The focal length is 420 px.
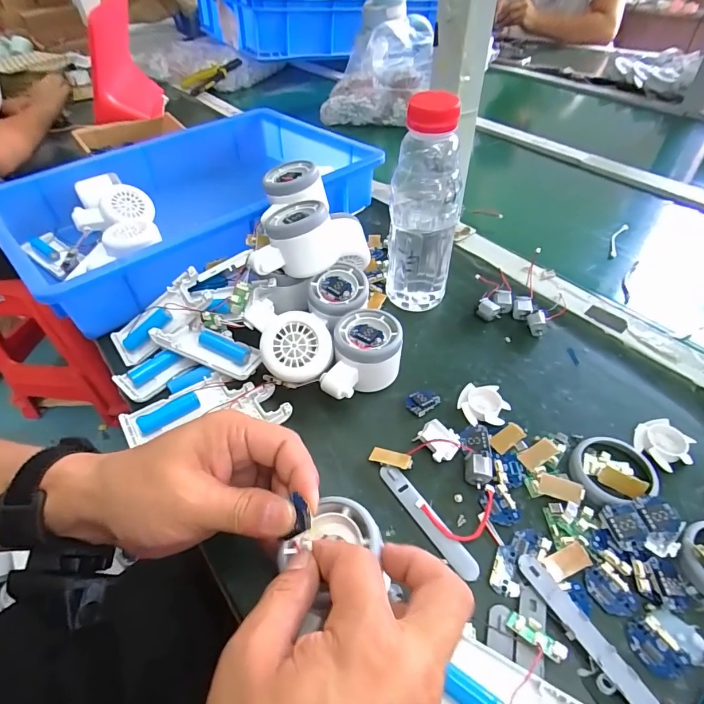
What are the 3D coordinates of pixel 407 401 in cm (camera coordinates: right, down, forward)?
(4.9, 4.3, 37.0)

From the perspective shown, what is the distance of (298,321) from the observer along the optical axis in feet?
1.118

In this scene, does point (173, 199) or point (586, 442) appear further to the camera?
point (173, 199)

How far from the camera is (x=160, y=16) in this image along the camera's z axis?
4.092ft

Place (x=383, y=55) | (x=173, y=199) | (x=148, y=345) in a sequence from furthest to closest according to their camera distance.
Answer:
(x=383, y=55) > (x=173, y=199) > (x=148, y=345)

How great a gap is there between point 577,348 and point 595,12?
4.378 ft

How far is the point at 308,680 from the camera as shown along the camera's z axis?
156 mm

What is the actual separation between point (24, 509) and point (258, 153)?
1.915 ft

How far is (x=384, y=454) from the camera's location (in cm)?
33.2

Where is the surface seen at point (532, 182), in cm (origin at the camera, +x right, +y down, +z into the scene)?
(33.0, -31.0, 77.0)

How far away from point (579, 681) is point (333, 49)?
1.200 meters

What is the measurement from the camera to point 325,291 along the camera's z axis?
39.8 centimetres

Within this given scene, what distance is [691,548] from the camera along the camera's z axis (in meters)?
0.273

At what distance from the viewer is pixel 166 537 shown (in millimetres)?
224

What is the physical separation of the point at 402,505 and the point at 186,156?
58.4cm

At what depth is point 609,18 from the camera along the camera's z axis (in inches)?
46.74

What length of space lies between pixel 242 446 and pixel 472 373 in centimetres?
23.5

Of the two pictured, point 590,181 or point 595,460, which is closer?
point 595,460

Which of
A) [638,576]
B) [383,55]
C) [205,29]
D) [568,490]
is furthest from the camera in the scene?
[205,29]

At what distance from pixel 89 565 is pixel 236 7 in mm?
1127

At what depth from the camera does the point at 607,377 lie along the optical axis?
386 millimetres

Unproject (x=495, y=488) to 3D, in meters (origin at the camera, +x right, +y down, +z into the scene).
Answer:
(0.106, 0.101, 0.311)

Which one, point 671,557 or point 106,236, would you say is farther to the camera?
point 106,236
